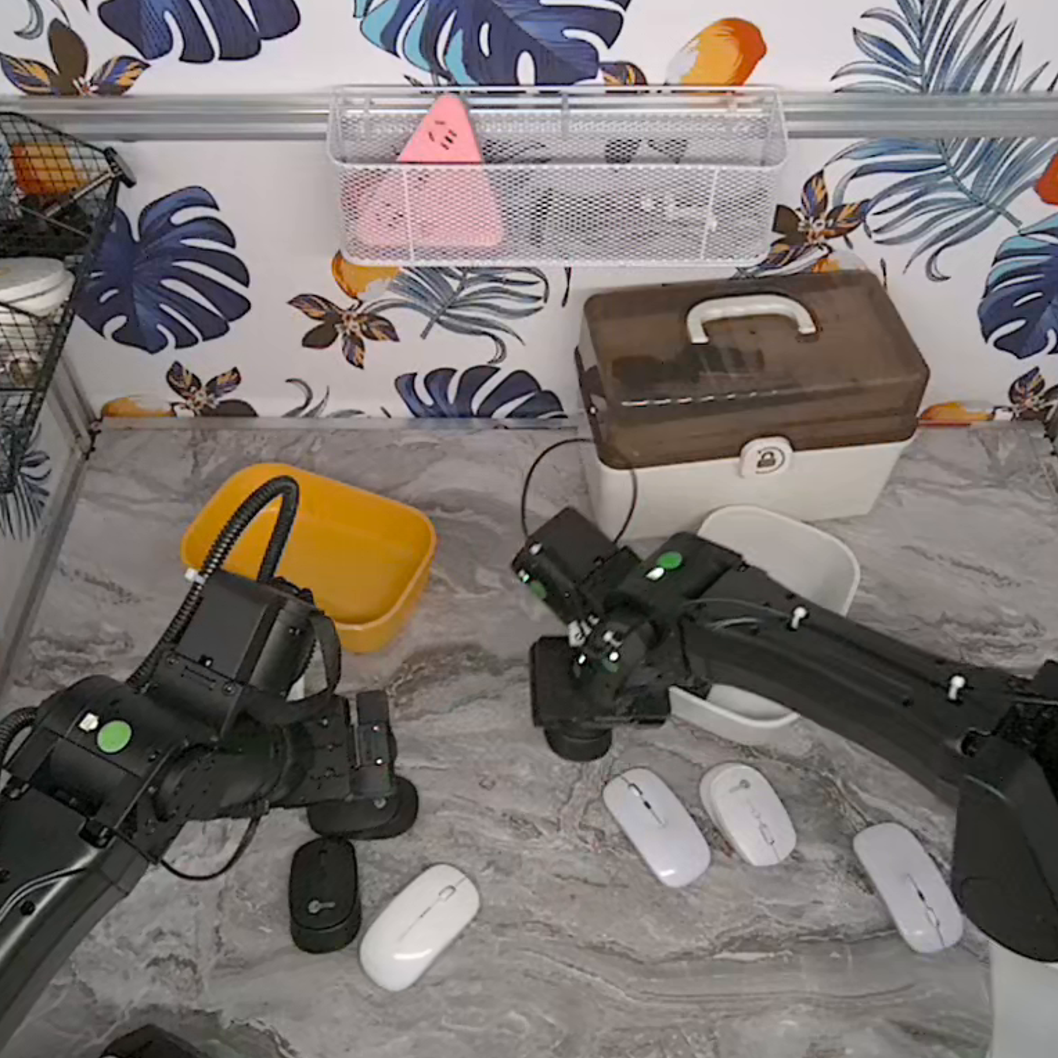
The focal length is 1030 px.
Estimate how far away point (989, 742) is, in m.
0.501
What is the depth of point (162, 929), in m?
0.869
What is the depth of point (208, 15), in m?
0.897
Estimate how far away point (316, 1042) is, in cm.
81.1
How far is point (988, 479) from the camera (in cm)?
118.0
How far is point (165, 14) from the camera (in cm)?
89.2
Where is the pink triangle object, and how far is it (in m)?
(438, 197), 0.887 m
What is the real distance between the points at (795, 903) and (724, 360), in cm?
49.1
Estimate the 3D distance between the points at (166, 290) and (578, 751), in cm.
67.7
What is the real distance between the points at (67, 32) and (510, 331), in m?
0.515
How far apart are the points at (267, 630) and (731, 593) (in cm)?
26.9
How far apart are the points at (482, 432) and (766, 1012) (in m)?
0.697
